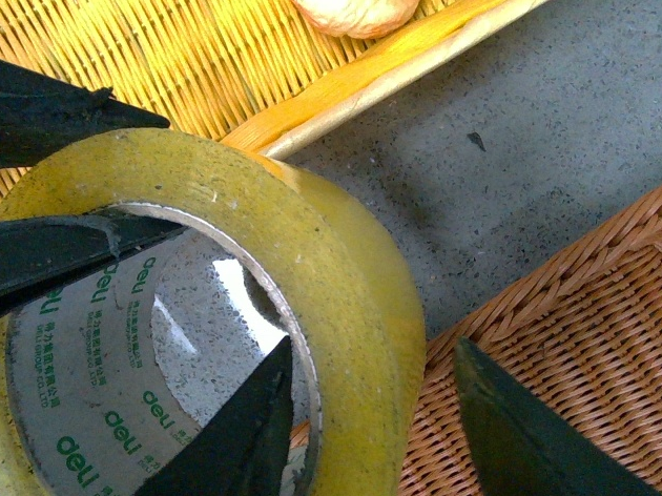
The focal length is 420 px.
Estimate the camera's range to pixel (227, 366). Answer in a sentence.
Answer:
The distance between the lens and pixel (227, 366) is 25cm.
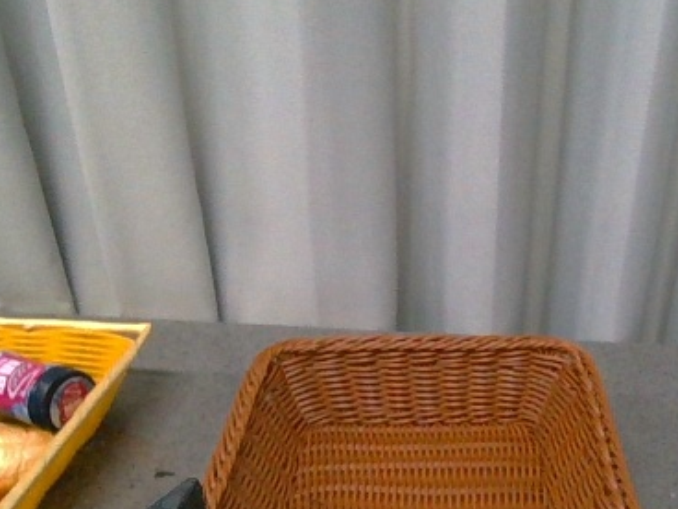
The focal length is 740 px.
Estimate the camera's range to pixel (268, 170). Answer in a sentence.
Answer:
The distance between the lens and pixel (268, 170) is 67cm.
